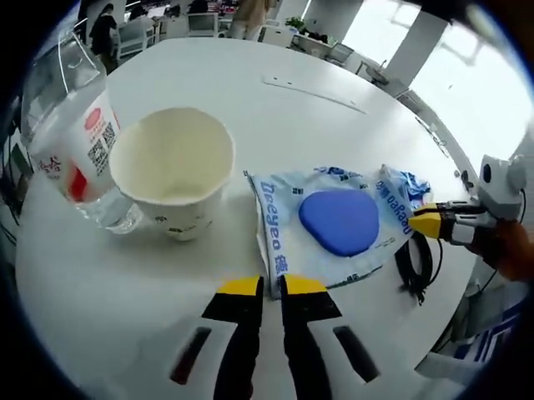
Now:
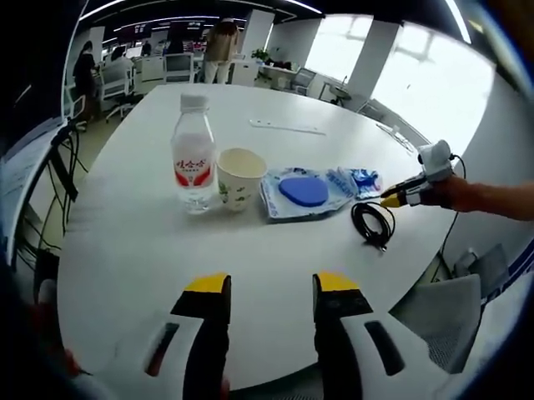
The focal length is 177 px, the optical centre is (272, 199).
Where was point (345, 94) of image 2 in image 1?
[382, 78]
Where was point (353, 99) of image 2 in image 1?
[390, 85]
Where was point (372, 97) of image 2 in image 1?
[410, 87]
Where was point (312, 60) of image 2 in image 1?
[350, 38]
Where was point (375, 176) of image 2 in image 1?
[428, 189]
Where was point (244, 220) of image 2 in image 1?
[192, 262]
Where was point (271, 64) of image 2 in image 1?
[306, 34]
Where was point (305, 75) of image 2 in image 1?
[342, 51]
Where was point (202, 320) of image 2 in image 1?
on the gripper
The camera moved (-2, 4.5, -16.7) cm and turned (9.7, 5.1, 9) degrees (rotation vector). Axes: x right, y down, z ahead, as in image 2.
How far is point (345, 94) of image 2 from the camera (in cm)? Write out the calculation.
In image 1: (382, 78)
Lens distortion: too large to triangulate
Estimated depth: about 244.0 cm
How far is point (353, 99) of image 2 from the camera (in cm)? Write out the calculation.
In image 1: (390, 85)
Lens distortion: too large to triangulate
Estimated depth: about 151.5 cm
